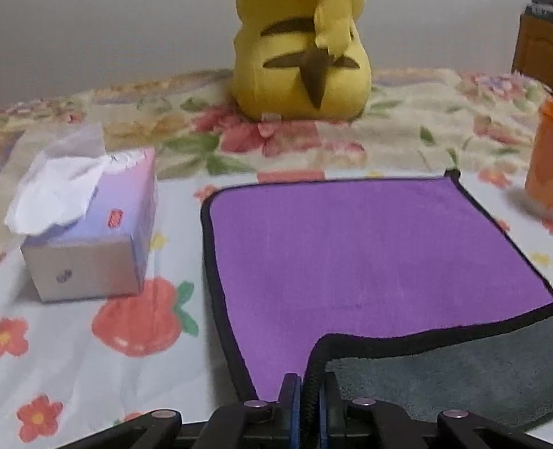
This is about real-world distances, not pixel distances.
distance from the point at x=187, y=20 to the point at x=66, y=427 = 153 centimeters
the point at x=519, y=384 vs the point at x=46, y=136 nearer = The point at x=519, y=384
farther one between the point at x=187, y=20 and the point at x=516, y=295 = The point at x=187, y=20
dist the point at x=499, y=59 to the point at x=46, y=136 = 188 centimeters
